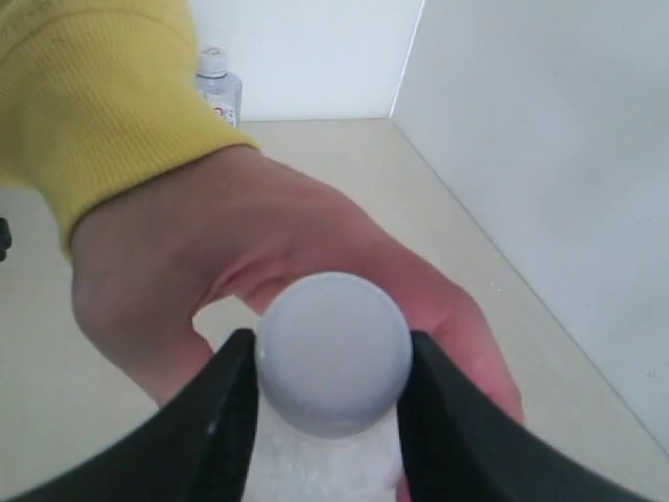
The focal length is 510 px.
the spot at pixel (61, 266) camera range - 56.6 cm
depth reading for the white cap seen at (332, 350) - 10.2 cm
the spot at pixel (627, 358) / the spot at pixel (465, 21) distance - 48.7 cm
